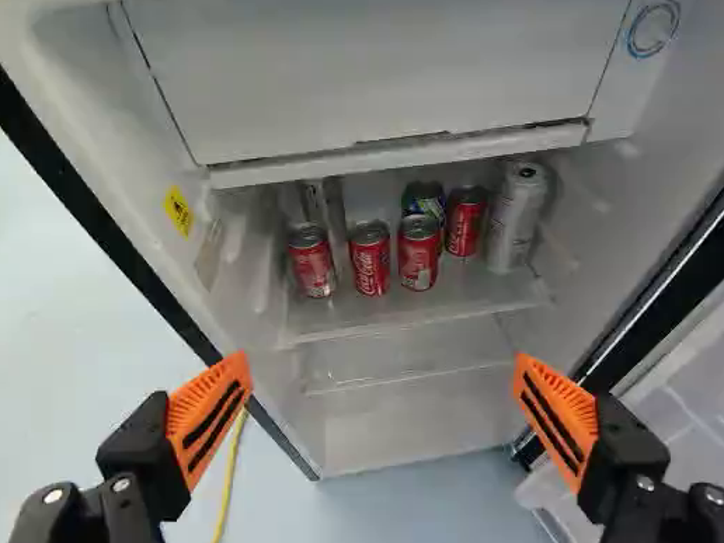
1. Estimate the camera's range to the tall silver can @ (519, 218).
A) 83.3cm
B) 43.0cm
B
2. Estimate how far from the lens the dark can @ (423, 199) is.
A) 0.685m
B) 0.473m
B
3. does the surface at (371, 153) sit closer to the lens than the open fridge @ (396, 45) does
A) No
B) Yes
A
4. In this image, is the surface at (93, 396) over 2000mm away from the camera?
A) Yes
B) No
B
